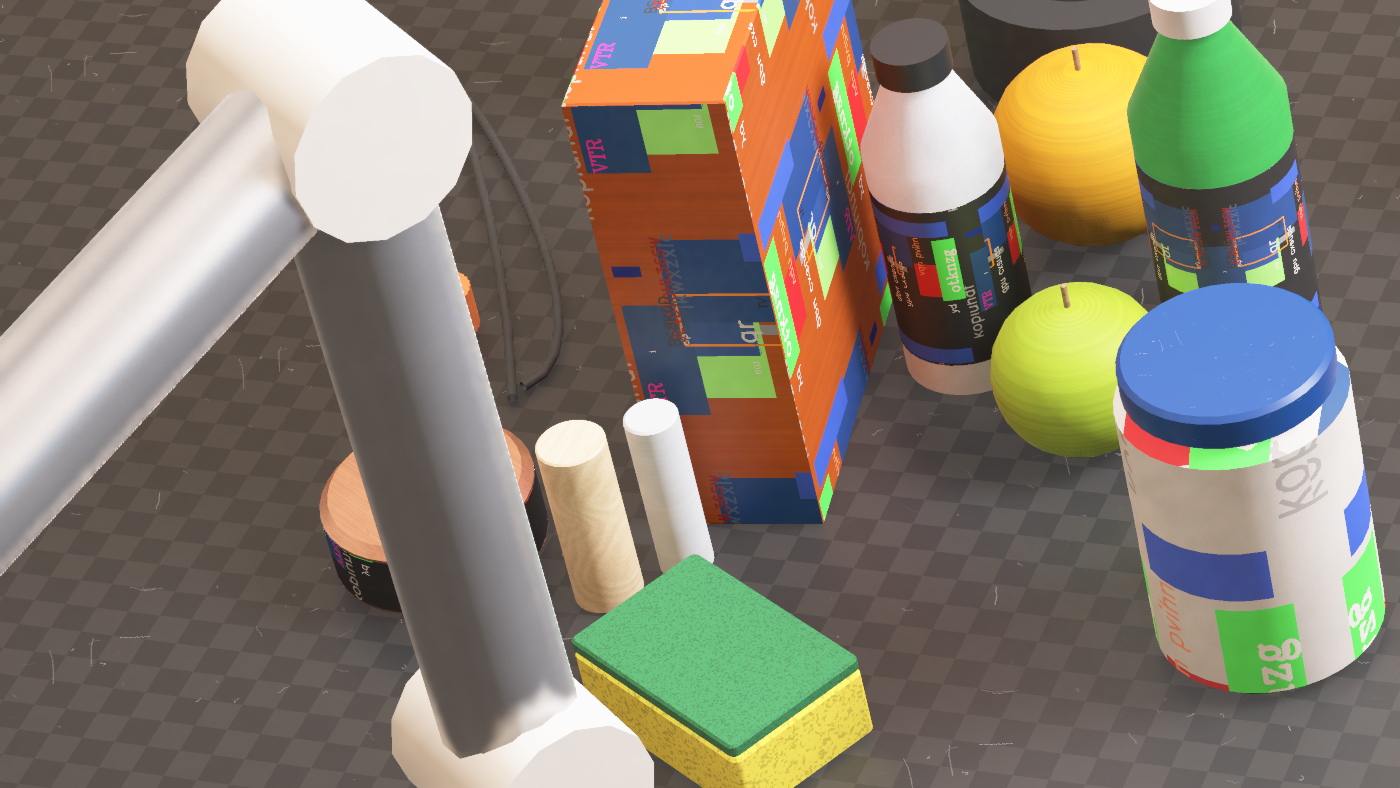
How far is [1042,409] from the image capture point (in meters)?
2.224

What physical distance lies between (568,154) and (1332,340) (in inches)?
19.48

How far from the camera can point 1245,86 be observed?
7.178 ft

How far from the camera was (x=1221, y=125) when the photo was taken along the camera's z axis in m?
2.187

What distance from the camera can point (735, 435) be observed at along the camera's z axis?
7.338ft

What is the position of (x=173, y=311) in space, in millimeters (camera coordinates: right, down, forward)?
(-157, -25, 1750)

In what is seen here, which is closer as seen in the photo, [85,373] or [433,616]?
[85,373]

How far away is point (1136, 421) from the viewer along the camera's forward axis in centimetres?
207.8

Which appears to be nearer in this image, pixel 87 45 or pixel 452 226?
pixel 452 226

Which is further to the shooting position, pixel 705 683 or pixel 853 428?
pixel 853 428

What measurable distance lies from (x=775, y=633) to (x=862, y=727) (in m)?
0.047

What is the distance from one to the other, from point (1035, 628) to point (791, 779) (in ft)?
0.381

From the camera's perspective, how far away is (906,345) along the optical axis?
90.76 inches

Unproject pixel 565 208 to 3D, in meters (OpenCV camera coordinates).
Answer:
(-0.056, -0.077, 2.447)

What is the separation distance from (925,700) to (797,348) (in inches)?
5.85

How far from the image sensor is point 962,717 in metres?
2.158

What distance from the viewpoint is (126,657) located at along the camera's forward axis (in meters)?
2.276
